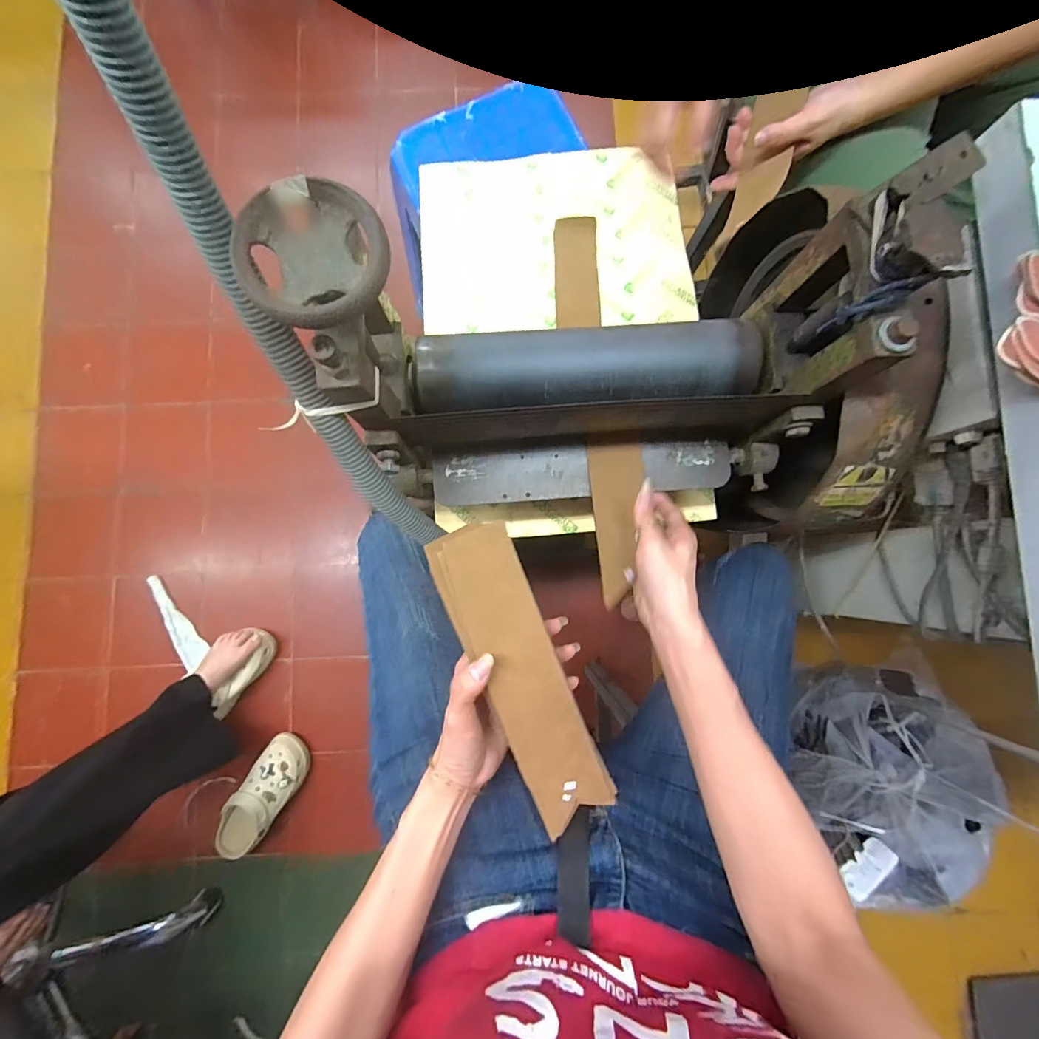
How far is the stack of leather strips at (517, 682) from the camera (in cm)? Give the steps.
Edge pixels: (458, 528), (578, 809)
True size across the line of sight ≈ 23.7 cm
Size in pixels = sqrt((578 - 458)^2 + (809 - 528)^2) = 306 px
Focal length ≈ 460 px
Distance from the camera = focal length * true size / size in pixels = 460 * 23.7 / 306 = 35.6 cm
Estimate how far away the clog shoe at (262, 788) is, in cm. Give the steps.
Edge pixels: (302, 740), (218, 856)
True size across the line of sight ≈ 29.7 cm
Size in pixels = sqrt((302 - 218)^2 + (856 - 740)^2) = 143 px
Distance from the camera = focal length * true size / size in pixels = 460 * 29.7 / 143 = 95.5 cm
